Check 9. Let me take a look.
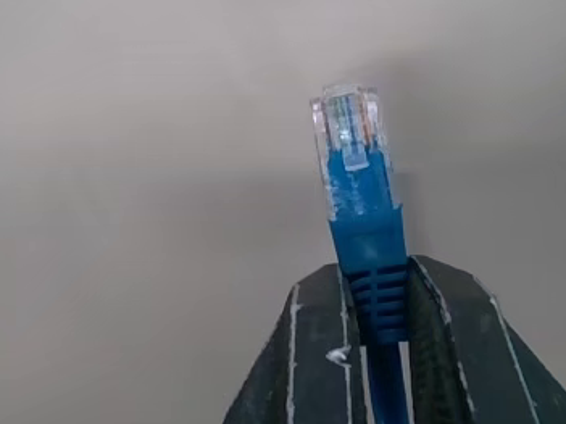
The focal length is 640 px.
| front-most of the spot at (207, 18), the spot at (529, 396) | The spot at (529, 396). |
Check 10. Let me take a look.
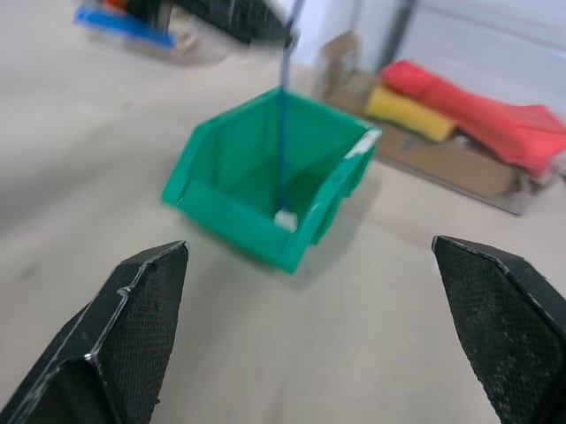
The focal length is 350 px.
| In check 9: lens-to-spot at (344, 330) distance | 7.6 centimetres. |
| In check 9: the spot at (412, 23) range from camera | 13.0 centimetres. |
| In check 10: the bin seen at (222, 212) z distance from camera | 26.3 centimetres. |
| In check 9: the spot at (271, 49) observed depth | 13.1 centimetres. |
